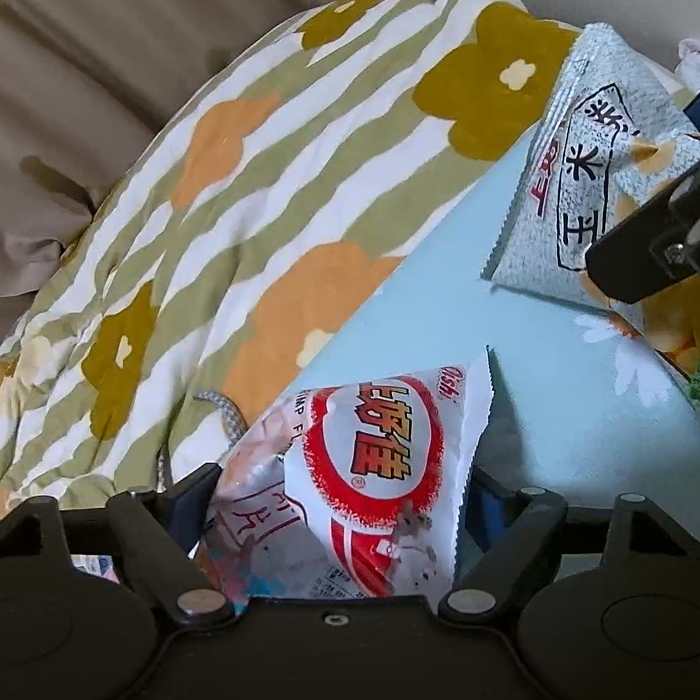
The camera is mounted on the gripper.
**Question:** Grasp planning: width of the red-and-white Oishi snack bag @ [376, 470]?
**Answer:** I'd estimate 4.9 cm.

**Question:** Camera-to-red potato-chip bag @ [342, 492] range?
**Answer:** 11.2 cm, roughly.

